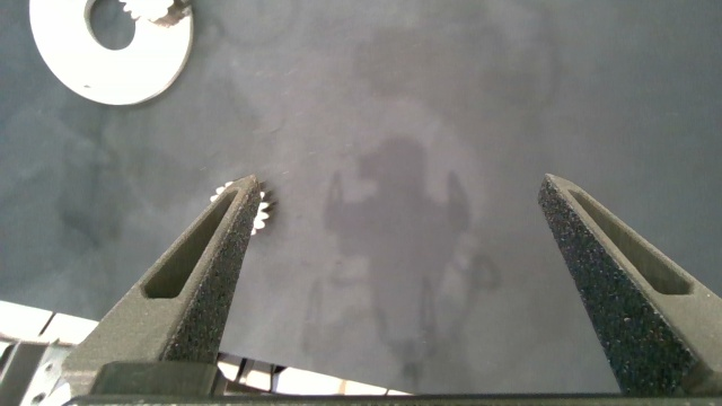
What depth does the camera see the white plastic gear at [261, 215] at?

The camera is 31.3 centimetres from the white plastic gear at [261, 215].

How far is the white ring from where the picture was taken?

The camera is 32.2 centimetres from the white ring.

